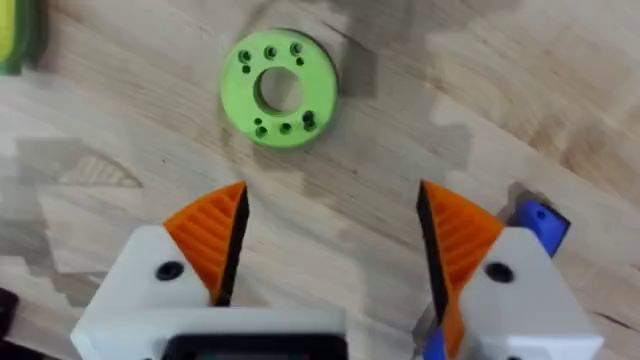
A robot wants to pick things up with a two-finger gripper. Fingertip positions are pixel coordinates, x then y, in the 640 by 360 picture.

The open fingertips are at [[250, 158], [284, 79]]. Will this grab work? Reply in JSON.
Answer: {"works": true}

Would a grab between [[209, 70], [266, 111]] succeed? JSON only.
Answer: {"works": false, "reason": "finger_hits_object"}

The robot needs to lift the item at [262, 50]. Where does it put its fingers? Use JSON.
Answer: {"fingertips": [[221, 43], [279, 86]]}

